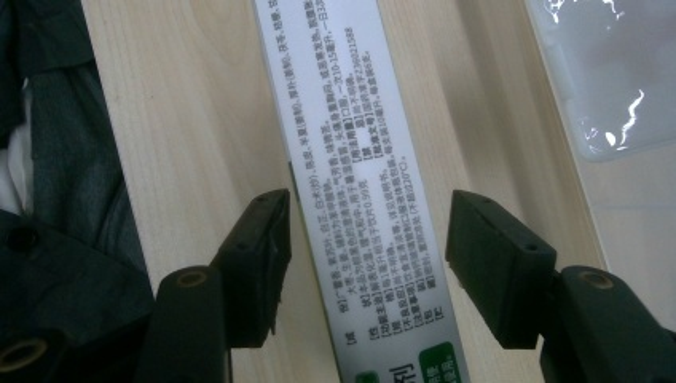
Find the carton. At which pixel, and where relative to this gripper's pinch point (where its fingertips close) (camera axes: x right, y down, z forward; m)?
[343,96], offset (-0.007, -0.027, -0.037)

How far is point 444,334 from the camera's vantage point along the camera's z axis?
7.5cm

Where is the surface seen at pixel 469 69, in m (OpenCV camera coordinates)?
(0.067, -0.062, 0.175)

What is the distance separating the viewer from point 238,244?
7.1 cm

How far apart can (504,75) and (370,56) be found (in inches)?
5.15

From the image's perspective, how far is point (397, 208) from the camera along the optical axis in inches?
2.95

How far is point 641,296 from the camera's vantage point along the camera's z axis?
0.18 meters

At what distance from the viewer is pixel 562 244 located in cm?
17.5

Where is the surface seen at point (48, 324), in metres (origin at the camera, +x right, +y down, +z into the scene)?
(-0.193, 0.089, 0.230)

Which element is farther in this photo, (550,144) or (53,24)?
(53,24)

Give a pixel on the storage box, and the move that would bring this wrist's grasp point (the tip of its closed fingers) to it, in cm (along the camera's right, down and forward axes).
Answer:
[606,78], offset (8.1, -4.4, 0.3)

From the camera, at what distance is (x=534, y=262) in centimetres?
6.8

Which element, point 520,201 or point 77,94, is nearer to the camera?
point 520,201

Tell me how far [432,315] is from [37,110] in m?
0.30

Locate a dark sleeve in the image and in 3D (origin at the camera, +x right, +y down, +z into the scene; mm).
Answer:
[72, 198], at (-189, 5, 245)

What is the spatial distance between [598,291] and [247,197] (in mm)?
136

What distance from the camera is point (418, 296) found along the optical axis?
0.07m

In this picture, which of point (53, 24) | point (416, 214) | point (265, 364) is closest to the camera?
point (416, 214)

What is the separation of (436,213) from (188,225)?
11.7 cm

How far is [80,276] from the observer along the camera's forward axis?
0.779 ft
